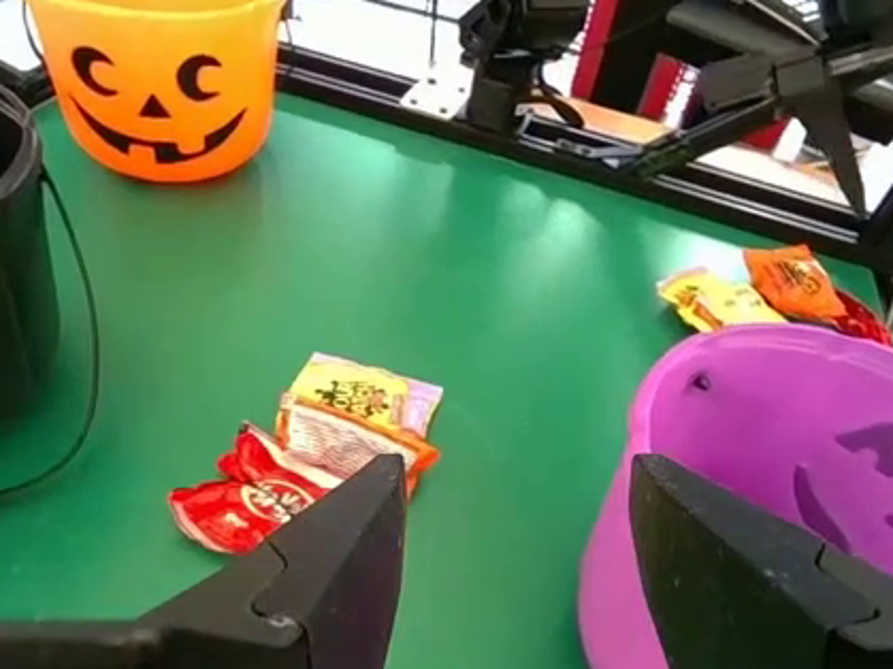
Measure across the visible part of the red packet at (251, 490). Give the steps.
Actual size ≈ 5.8 cm
Opposite edges: (196, 541), (289, 456)
Size in pixels = √((289 - 196)² + (541 - 456)²) = 126 px
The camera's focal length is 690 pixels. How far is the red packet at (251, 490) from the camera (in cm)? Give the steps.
Distance = focal length × actual size / size in pixels = 690 × 5.8 / 126 = 31.8 cm
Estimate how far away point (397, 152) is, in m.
0.61
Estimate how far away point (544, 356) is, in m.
0.45
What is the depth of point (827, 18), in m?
0.37
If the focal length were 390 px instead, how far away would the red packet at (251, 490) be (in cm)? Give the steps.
Distance = focal length × actual size / size in pixels = 390 × 5.8 / 126 = 18.0 cm
